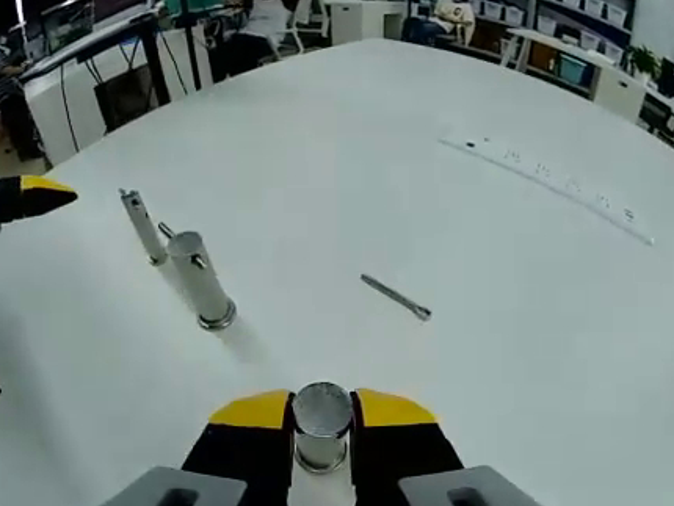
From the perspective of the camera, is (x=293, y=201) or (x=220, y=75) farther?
(x=220, y=75)

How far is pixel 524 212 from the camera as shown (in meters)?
0.280

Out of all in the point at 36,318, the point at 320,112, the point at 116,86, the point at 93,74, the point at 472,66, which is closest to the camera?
the point at 36,318

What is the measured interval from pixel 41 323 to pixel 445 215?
1.157 feet

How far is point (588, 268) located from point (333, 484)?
0.261m

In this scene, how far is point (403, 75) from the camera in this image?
0.570 m

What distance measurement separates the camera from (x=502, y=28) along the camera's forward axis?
11.809 ft

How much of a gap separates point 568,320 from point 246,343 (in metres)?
0.223

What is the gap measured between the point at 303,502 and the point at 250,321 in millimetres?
114

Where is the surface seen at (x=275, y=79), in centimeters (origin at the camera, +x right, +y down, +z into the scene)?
(-11.0, -32.7, 55.5)

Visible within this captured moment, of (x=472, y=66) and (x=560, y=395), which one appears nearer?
(x=560, y=395)

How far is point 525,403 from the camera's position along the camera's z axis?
0.159m

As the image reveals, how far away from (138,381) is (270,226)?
15.5cm

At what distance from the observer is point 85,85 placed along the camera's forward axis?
1.252 meters

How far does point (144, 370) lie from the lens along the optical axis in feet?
0.558

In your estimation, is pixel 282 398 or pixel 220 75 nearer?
pixel 282 398

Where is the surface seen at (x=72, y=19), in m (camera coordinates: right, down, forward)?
(-3.512, -3.230, 2.558)

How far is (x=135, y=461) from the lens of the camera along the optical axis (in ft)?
0.426

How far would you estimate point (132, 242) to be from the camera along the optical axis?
249 mm

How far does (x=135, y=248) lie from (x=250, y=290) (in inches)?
4.63

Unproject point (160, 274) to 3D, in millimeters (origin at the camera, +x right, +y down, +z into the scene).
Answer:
(-132, 17, 224)

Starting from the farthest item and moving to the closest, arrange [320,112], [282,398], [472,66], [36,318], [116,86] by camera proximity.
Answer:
[116,86], [472,66], [320,112], [36,318], [282,398]

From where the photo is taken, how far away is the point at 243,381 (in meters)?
0.172
